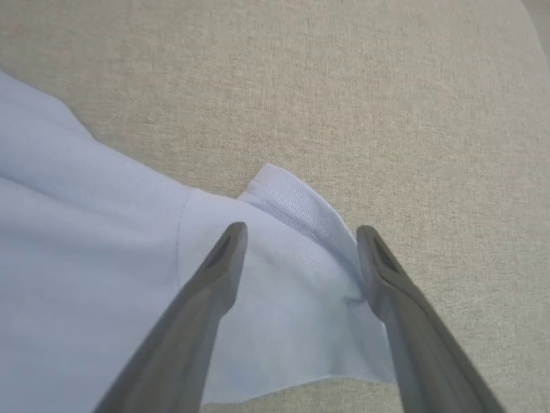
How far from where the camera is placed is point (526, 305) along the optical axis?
175 millimetres

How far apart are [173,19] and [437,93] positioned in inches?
7.42

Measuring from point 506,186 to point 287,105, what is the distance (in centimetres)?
16.8

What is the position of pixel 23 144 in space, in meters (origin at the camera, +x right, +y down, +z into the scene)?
(-0.108, -0.027, 0.123)

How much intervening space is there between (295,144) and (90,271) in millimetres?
123

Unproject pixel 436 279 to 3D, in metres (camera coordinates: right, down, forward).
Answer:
(0.100, 0.045, 0.168)

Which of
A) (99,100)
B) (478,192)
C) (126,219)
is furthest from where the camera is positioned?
(478,192)

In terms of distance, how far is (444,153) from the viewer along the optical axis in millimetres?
187

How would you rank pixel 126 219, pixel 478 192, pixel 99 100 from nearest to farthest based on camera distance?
pixel 126 219, pixel 99 100, pixel 478 192

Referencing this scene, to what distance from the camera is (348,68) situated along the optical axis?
0.189 meters

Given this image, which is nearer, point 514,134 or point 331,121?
point 331,121

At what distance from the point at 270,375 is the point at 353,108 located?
0.536ft

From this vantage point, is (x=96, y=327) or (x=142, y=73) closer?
(x=96, y=327)

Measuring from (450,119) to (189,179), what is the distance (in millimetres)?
183

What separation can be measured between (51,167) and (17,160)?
1.7 cm

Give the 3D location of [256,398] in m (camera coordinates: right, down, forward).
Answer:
(-0.009, 0.099, 0.145)

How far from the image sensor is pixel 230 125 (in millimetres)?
166

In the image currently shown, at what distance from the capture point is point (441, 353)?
0.059m

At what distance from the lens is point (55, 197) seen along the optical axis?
13.0 centimetres

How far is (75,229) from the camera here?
12.5 cm

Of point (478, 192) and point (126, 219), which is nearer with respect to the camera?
point (126, 219)

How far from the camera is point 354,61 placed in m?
0.191

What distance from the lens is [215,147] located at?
0.161 metres
